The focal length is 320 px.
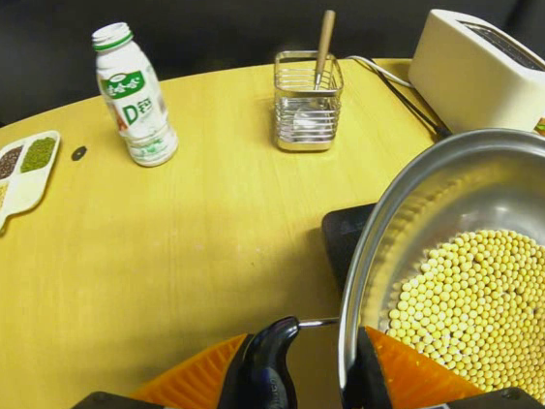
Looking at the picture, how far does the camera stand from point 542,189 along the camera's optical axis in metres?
0.174

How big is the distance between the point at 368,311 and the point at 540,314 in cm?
15.1

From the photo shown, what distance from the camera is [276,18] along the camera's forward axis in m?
0.500

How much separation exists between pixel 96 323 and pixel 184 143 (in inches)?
10.85

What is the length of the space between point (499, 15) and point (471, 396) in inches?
37.90

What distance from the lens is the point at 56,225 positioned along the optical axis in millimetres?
328

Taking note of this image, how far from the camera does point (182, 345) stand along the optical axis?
0.249 meters

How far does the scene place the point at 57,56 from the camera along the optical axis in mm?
407

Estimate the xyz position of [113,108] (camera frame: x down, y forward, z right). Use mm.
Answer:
(-115, 288, -173)

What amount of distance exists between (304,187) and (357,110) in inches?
7.15

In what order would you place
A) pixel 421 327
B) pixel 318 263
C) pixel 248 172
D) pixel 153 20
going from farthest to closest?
pixel 153 20, pixel 248 172, pixel 318 263, pixel 421 327

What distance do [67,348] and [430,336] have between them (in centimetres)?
33.5

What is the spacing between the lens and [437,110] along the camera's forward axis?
15.57 inches

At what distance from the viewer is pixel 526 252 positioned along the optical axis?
0.606ft

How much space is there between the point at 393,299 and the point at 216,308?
16.5 centimetres

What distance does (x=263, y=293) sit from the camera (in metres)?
0.278

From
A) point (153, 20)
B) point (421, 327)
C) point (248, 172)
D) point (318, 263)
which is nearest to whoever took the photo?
point (421, 327)

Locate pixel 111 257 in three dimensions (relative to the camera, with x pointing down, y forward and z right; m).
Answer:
(0.066, 0.304, -0.177)

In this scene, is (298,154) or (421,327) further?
(298,154)

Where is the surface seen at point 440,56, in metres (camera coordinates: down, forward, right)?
(-0.243, 0.351, 0.239)

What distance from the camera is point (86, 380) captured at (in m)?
0.220

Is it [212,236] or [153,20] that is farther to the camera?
[153,20]
